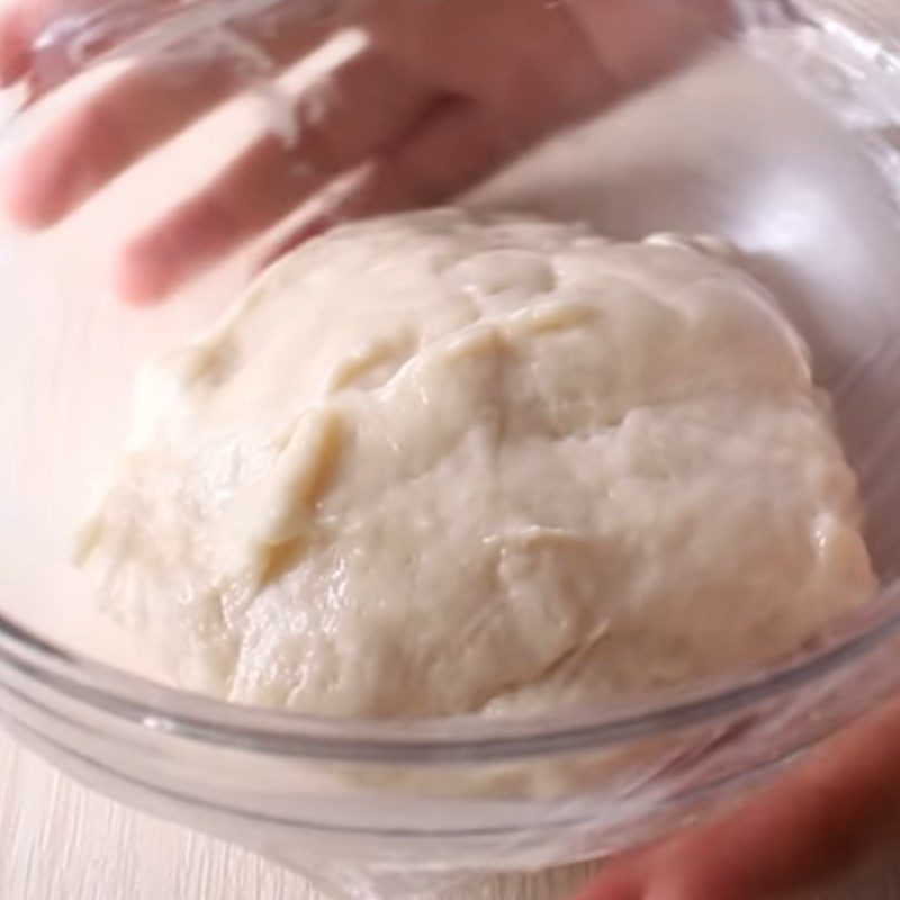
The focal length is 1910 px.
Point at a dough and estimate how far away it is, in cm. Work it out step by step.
Position in the image: (482, 475)
Opposite edges: (99, 509), (836, 452)
Apparent span = √((836 − 99)² + (509 − 452)²) = 739 px
Physical span ≈ 16.5 cm
Depth = focal length × physical span / apparent span = 1910 × 16.5 / 739 = 42.6 cm
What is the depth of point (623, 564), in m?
0.41
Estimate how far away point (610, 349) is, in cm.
43.7
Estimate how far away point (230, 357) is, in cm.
47.0
